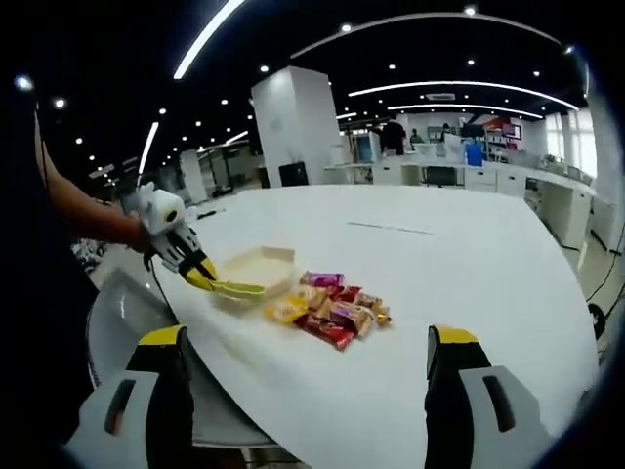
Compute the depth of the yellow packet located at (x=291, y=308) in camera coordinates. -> About 33 centimeters.
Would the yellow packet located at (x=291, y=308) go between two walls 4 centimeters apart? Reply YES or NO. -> NO
